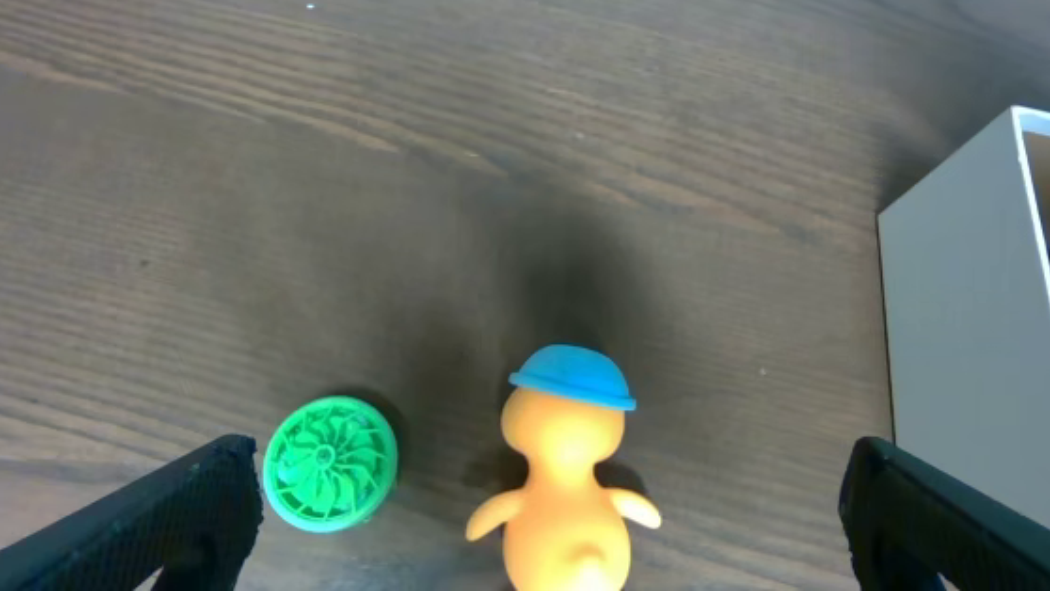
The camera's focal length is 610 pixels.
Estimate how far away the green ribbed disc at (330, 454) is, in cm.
23.5
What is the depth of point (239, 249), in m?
0.304
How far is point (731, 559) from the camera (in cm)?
26.9
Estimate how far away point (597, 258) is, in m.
0.327
